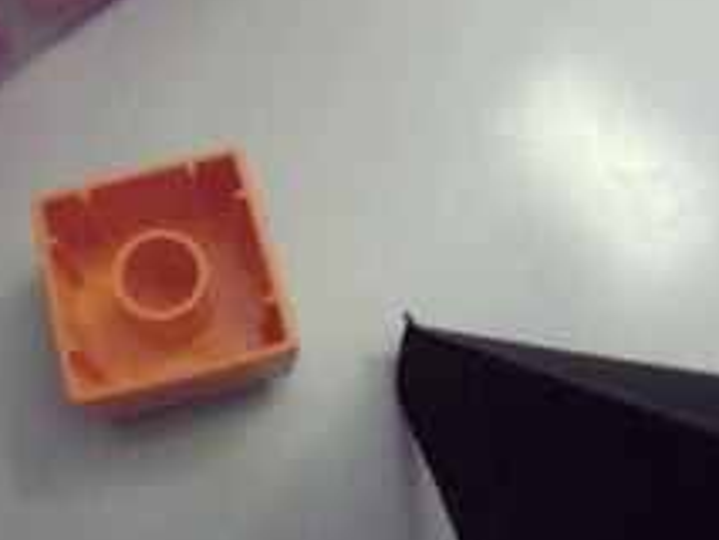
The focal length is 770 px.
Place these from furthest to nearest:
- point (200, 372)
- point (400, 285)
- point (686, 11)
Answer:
point (686, 11) > point (400, 285) > point (200, 372)

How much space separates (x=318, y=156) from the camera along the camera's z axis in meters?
0.14

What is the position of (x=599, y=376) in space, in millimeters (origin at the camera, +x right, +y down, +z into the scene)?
(24, 11, 73)

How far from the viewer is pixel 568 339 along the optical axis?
5.10 inches

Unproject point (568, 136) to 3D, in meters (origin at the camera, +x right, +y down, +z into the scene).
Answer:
(0.041, -0.024, 0.142)

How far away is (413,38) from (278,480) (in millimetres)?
86

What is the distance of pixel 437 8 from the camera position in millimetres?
148

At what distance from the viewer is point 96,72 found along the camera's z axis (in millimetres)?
135

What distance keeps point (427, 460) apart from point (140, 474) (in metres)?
0.04

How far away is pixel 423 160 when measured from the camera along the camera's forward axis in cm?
13.7

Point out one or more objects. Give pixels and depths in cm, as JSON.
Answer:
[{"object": "orange duplo brick", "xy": [167, 281], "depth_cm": 11.0}]

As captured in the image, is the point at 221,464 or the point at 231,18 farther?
the point at 231,18

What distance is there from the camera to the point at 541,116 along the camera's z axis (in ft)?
0.47

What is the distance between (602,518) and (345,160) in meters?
0.08

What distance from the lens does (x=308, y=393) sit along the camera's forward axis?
12.2 centimetres

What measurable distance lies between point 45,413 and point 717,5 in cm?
16.4

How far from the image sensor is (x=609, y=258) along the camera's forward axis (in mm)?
135

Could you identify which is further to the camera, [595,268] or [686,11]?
[686,11]
